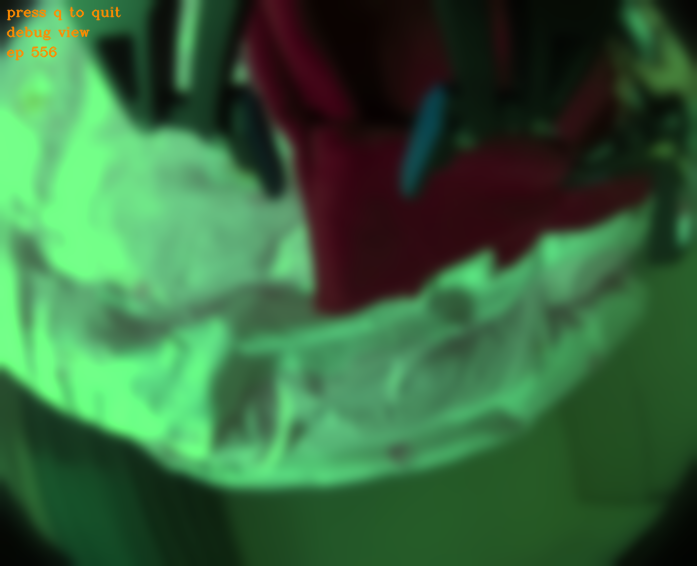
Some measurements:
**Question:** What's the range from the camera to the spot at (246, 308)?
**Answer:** That's 25.0cm.

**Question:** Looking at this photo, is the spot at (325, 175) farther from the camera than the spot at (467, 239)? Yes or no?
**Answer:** No.

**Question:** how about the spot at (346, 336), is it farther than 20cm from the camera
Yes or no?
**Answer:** Yes.

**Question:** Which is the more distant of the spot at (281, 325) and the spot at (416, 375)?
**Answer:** The spot at (416, 375) is deeper.

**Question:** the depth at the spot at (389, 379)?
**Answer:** Its depth is about 31.9cm.

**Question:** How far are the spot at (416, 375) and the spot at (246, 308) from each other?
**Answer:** Estimated: 24.0cm.

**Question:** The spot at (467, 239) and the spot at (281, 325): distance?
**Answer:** Best guess: 19.3cm.

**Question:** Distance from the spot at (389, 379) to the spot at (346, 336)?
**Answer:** Around 8.2cm, point to point.

